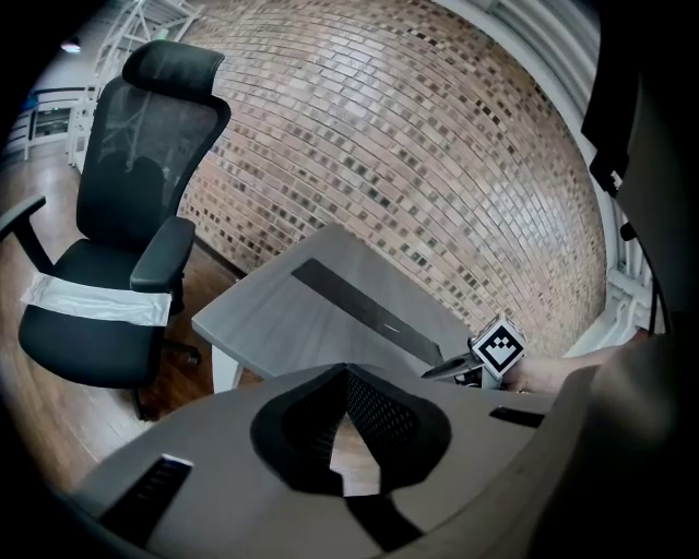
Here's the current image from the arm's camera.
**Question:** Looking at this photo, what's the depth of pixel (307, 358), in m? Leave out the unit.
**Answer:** 0.180

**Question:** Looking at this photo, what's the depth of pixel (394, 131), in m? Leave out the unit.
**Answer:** 0.593

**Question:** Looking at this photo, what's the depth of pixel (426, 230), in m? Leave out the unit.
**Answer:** 0.760

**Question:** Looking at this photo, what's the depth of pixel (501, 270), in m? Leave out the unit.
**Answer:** 0.780

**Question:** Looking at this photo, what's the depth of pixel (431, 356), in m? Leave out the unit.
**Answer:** 0.357

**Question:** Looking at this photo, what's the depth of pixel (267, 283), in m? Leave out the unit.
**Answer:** 0.230

